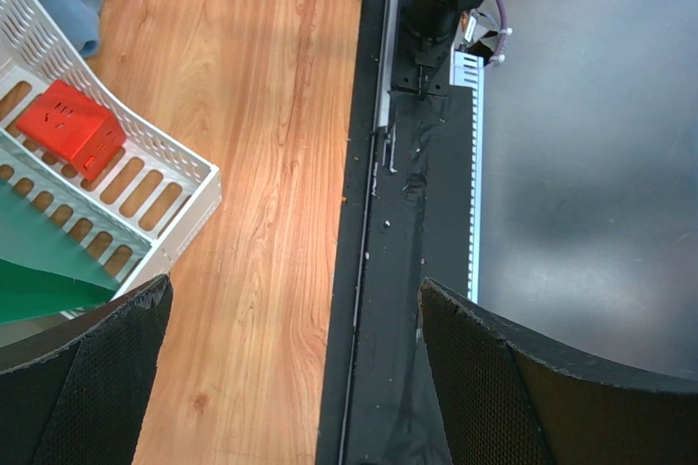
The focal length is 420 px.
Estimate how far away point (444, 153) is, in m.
0.49
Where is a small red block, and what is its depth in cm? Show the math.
Position in the image: (65, 121)
Endpoints: (54, 153), (92, 101)
Apparent size = √((92 - 54)² + (153 - 101)²) = 64 px
Actual size ≈ 5.8 cm
Distance = focal length × actual size / apparent size = 420 × 5.8 / 64 = 38.1 cm
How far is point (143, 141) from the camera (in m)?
0.41
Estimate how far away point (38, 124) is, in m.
0.36
